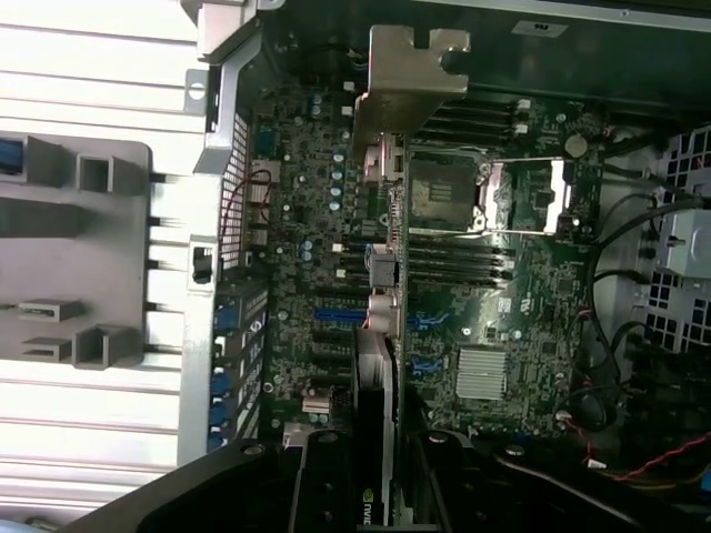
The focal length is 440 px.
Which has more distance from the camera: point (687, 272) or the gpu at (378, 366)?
Point (687, 272).
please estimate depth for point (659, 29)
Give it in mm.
~238 mm.
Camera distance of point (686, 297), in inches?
~14.2 in.
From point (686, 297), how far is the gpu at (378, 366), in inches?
~13.7 in.
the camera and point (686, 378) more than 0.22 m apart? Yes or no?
Yes.
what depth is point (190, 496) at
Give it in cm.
~8.1 cm.
